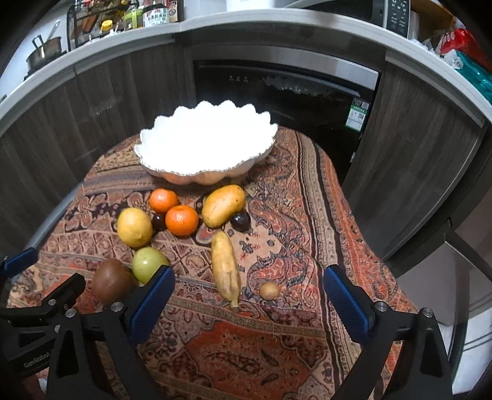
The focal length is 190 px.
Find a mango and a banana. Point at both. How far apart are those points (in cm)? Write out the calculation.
Mango: at (222, 206), depth: about 26.6 cm
Banana: at (225, 270), depth: about 21.0 cm
Offset in the image plane: about 7.5 cm
Depth offset = 26.6 - 21.0 = 5.6 cm
Distance = sqrt(offset in the image plane^2 + depth offset^2) = sqrt(7.5^2 + 5.6^2) = 9.4 cm
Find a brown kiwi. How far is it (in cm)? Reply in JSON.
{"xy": [111, 280], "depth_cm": 17.1}
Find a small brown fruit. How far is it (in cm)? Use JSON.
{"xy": [269, 291], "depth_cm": 20.1}
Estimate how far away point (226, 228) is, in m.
0.275
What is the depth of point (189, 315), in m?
0.193
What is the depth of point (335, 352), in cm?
15.3
